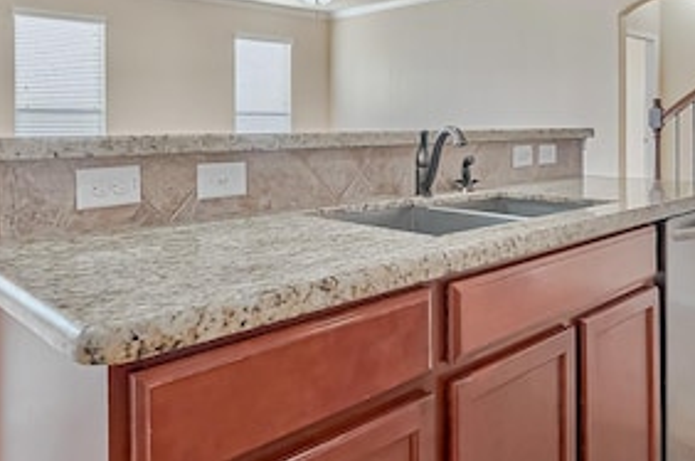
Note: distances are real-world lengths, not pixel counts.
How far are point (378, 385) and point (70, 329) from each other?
0.49 m

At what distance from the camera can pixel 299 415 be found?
1.01m

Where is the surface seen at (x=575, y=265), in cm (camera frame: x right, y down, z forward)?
(51, 7, 151)

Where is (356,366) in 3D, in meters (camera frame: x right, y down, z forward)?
(0.02, 0.20, 1.08)

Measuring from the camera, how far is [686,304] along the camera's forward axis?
77.0 inches

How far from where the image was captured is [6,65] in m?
6.63

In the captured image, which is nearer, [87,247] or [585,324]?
[87,247]

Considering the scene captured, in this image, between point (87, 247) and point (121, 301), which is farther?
point (87, 247)

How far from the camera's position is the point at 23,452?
1.16 m

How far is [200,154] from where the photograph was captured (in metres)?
1.60

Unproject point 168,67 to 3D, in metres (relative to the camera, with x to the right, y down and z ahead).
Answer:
(-2.02, -1.90, 7.64)

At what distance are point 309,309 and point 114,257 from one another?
0.43m

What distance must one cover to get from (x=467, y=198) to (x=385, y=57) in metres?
6.44

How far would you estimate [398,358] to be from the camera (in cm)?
115

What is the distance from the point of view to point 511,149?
2.58 m

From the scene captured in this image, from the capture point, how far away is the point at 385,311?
1117 millimetres

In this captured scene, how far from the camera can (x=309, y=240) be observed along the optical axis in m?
1.36

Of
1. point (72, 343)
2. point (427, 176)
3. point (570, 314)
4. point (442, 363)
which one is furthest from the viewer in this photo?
point (427, 176)

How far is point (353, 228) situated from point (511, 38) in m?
5.92

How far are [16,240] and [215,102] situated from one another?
6945 mm

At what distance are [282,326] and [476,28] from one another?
678cm

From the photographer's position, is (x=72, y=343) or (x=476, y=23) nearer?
(x=72, y=343)

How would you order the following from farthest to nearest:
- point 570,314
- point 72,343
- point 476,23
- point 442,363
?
point 476,23 > point 570,314 > point 442,363 > point 72,343
